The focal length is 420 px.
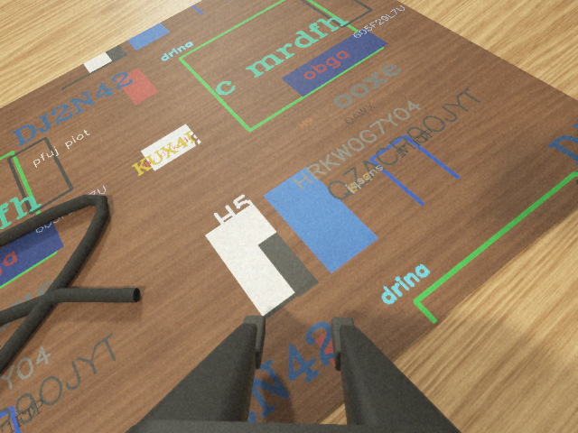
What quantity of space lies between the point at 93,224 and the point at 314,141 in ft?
0.365

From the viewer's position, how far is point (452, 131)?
0.198 meters

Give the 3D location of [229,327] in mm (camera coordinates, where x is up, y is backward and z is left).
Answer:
(-43, -164, 23)

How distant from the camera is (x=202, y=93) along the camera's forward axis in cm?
23.9

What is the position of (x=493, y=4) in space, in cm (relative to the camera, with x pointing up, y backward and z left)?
(12.2, -24.3, -11.8)

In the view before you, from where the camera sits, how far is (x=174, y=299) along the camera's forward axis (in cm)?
17.4

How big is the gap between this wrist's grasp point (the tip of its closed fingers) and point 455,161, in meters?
0.103

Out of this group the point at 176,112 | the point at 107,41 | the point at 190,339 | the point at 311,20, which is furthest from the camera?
the point at 107,41

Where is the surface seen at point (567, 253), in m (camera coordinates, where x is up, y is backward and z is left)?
(-0.014, -0.161, -0.106)

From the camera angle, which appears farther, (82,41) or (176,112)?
(82,41)

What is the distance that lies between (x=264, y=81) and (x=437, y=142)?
0.101 meters

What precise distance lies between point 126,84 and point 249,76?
0.250 feet

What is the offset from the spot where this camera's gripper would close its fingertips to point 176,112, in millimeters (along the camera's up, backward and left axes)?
(97, -82, 66)

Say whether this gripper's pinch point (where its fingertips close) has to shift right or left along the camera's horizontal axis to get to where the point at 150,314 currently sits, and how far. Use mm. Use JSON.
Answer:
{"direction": "left", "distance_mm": 60}

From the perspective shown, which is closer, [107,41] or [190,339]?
[190,339]

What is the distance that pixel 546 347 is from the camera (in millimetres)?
145

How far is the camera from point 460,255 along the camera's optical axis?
0.544 feet

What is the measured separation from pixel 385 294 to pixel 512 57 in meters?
0.149

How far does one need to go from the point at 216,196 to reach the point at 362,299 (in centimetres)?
8.4

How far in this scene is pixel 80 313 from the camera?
0.177m

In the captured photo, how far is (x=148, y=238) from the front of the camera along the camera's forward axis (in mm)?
192

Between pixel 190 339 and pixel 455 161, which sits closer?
pixel 190 339

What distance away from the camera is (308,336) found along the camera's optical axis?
15.8cm

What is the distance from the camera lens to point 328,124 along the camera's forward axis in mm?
212

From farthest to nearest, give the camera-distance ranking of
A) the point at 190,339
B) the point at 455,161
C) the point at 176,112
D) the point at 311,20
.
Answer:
the point at 311,20
the point at 176,112
the point at 455,161
the point at 190,339

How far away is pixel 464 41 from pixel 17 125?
0.260 m
